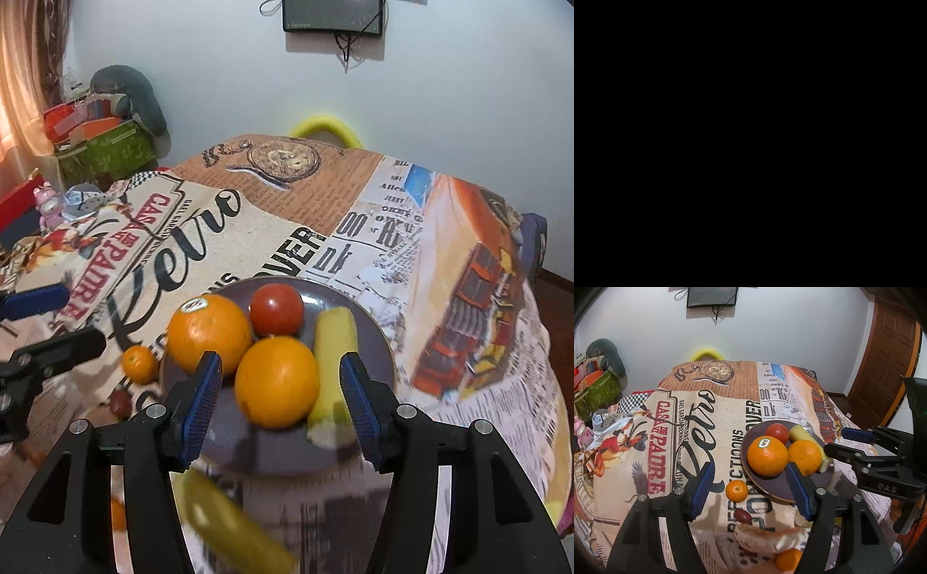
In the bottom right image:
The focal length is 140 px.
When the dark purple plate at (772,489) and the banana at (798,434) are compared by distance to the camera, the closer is the dark purple plate.
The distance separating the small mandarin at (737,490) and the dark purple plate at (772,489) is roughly 5.7 centimeters.
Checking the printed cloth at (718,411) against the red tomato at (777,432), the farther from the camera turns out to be the printed cloth.
